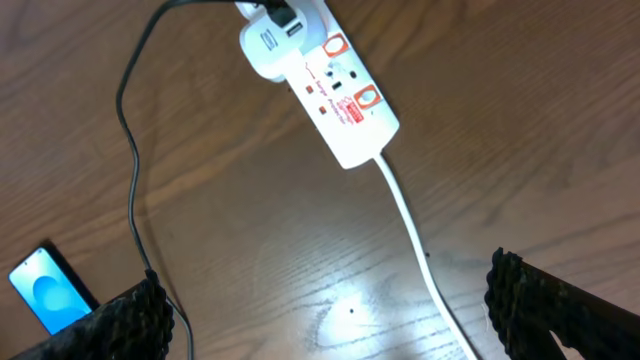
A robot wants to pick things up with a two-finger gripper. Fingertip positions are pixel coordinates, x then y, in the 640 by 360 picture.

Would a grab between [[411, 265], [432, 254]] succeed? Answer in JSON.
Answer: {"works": true}

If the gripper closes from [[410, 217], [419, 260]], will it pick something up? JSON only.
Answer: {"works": false, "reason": "too_narrow"}

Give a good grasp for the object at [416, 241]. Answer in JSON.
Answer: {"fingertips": [[401, 246], [430, 236]]}

